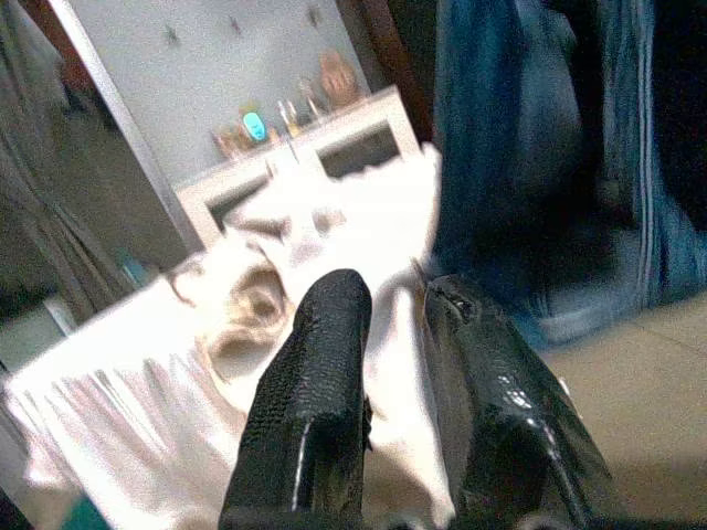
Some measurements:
The additional distance from the camera to pixel <297, 184>, beyond pixel <411, 441>, is 13.5 centimeters.
